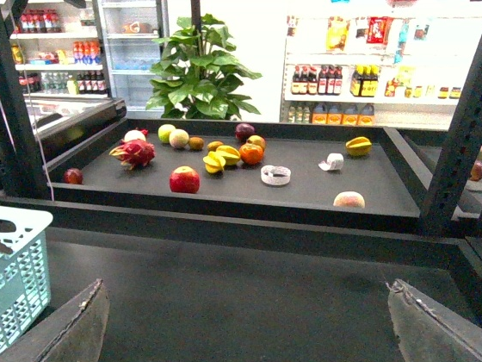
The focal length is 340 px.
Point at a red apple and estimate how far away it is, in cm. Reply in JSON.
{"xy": [184, 177], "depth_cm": 105.5}
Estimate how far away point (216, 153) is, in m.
1.25
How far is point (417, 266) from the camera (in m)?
0.75
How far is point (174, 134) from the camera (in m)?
1.43
